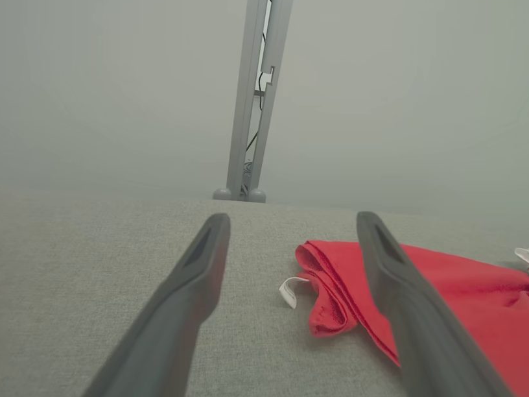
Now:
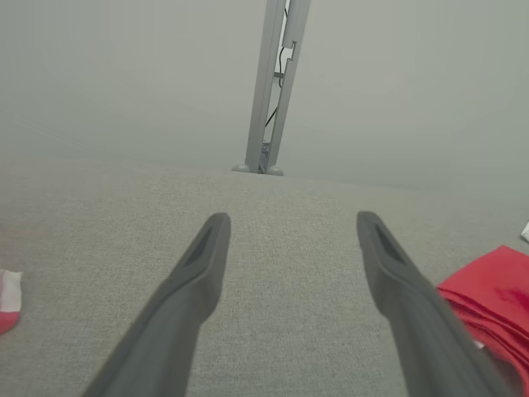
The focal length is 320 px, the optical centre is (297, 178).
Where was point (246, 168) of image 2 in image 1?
[227, 192]
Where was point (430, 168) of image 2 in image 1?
[412, 187]
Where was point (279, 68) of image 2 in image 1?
[259, 88]
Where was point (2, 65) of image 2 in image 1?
out of view
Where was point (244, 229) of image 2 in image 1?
hidden
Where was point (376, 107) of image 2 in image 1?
[356, 128]
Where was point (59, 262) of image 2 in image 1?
[15, 312]
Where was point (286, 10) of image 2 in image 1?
[264, 34]
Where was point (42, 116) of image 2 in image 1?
[14, 143]
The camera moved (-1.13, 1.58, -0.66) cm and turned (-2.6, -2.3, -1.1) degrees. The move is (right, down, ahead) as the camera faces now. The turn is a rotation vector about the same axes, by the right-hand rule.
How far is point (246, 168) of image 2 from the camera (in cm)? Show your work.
Same point in image 1: (227, 192)
Lens distortion: small
Without the rotation = (227, 192) rotated by (2.6, 2.3, 1.1) degrees = (240, 176)
Disparity in y = 176 - 168 = 8 px, too small to triangulate
Depth: about 68.7 cm
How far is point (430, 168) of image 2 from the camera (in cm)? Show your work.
Same point in image 1: (412, 187)
Lens distortion: small
Without the rotation = (412, 187) rotated by (2.6, 2.3, 1.1) degrees = (427, 175)
Disparity in y = 175 - 168 = 7 px, too small to triangulate
Depth: about 76.1 cm
